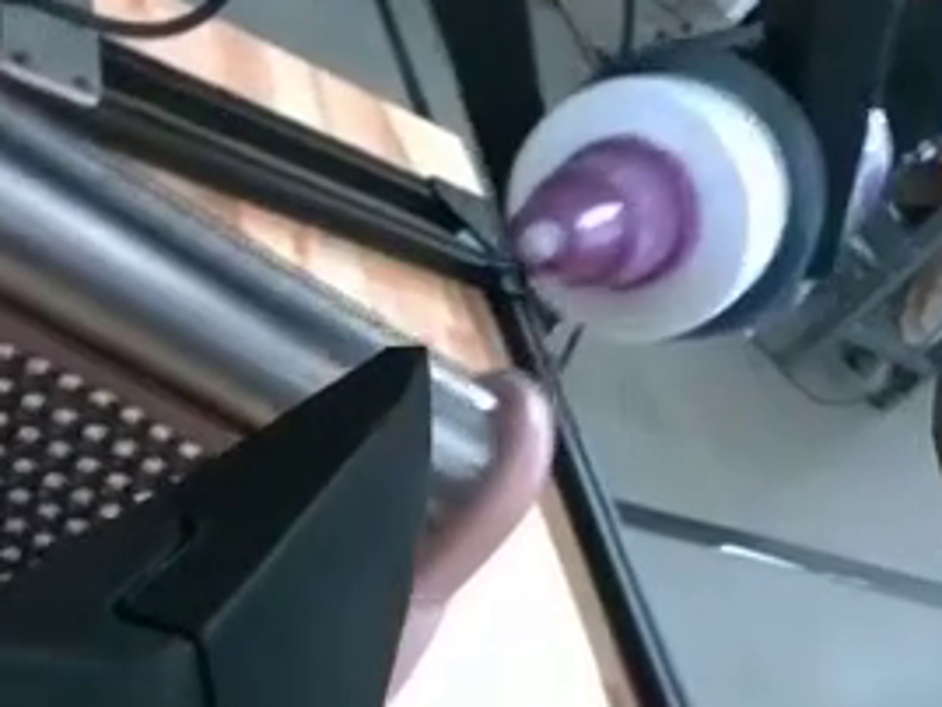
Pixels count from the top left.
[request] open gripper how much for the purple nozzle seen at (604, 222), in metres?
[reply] 0.017
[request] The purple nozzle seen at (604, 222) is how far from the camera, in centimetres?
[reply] 10.6
